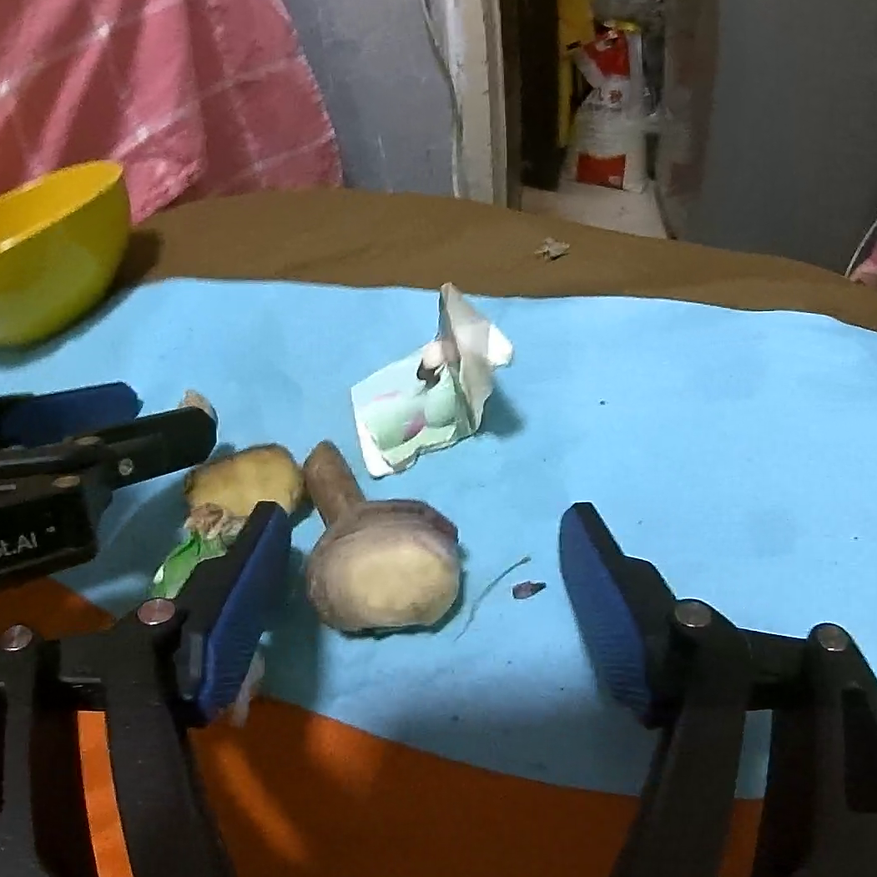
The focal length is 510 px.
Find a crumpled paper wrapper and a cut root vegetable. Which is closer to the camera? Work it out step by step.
Crumpled paper wrapper: at (432, 404), depth: about 16.2 cm
Cut root vegetable: at (378, 560), depth: about 11.5 cm
Compare the depths: 11.5 < 16.2
Closer to the camera: cut root vegetable
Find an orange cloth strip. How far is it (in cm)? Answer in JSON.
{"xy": [424, 806], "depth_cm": 8.1}
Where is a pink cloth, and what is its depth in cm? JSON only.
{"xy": [48, 70], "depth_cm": 25.7}
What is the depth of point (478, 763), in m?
0.088
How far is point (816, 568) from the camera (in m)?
0.089
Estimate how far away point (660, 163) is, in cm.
120.0
